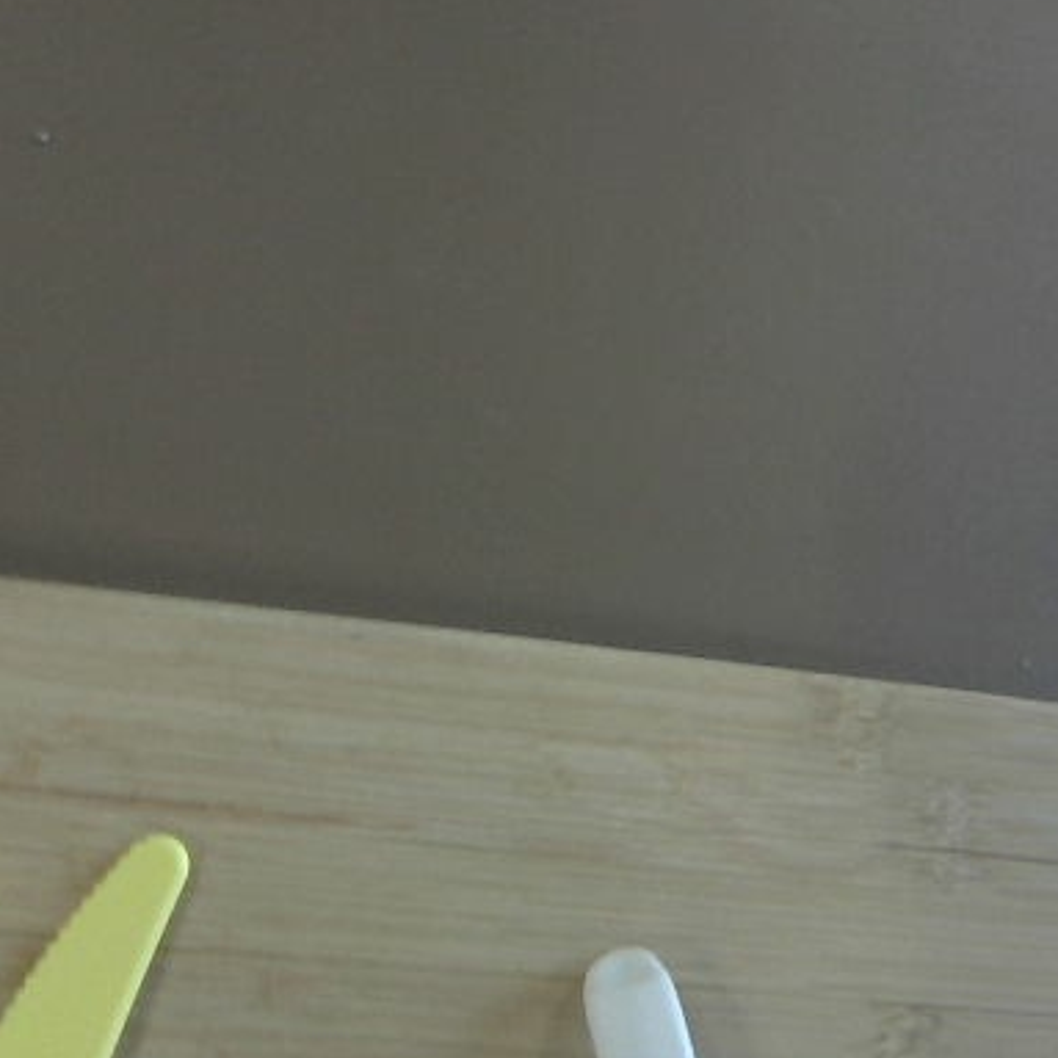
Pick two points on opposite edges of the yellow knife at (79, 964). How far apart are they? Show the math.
Actual span ≈ 1.7 cm
Endpoints: (50, 947), (133, 997)
Span in the image = √((133 - 50)² + (997 - 947)²) = 97 px
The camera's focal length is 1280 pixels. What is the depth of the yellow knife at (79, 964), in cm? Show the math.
Distance from the camera = focal length × actual span / span in the image = 1280 × 1.7 / 97 = 22.4 cm
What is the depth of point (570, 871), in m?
0.251
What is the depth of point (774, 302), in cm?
30.7
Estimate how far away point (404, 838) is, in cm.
24.5
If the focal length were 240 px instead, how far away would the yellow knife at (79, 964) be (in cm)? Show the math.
Distance from the camera = focal length × actual span / span in the image = 240 × 1.7 / 97 = 4.2 cm
